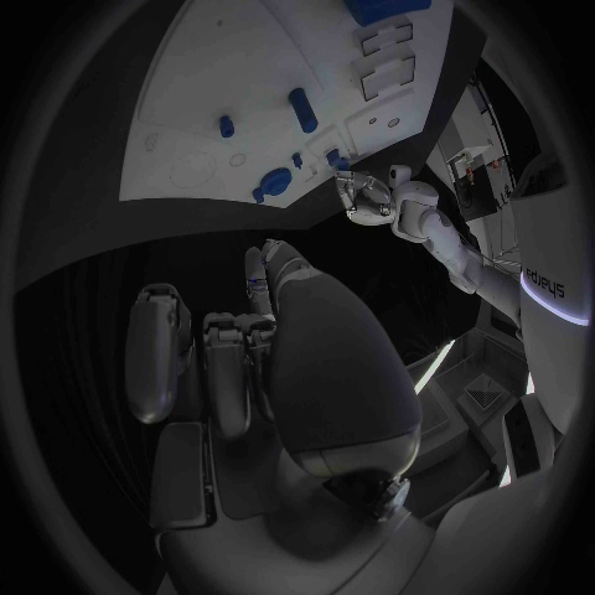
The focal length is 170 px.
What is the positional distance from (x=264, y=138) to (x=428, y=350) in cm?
165.5

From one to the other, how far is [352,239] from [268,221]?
2.375ft

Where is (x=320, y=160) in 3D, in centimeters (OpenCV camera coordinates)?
(5.2, -20.2, 26.8)

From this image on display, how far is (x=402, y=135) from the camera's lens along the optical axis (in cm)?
23.2

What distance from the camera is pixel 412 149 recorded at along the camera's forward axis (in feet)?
0.99

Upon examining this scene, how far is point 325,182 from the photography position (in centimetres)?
38.9

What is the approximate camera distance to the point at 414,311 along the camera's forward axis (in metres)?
1.09

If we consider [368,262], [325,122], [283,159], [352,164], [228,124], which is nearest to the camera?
[228,124]

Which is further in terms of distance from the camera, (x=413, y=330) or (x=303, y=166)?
(x=413, y=330)

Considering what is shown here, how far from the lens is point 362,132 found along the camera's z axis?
210 mm

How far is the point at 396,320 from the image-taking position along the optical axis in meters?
1.11

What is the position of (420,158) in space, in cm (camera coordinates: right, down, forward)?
(40.1, -34.7, 35.7)

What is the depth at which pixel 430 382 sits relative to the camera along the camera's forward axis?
1895 mm

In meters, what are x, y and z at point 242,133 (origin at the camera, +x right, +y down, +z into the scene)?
(-0.060, -0.156, 0.157)

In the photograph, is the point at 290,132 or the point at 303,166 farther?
the point at 303,166

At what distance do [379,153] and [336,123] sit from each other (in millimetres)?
187

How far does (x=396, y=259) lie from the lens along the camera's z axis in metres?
1.04

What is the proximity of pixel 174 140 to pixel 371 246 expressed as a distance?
1147mm

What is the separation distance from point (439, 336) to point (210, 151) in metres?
1.74

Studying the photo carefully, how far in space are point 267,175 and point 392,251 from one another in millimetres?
1085

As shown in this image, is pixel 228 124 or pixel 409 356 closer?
pixel 228 124

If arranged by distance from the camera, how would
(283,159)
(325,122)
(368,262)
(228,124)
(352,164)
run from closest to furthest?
1. (228,124)
2. (325,122)
3. (283,159)
4. (352,164)
5. (368,262)

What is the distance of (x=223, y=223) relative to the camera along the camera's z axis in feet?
1.25
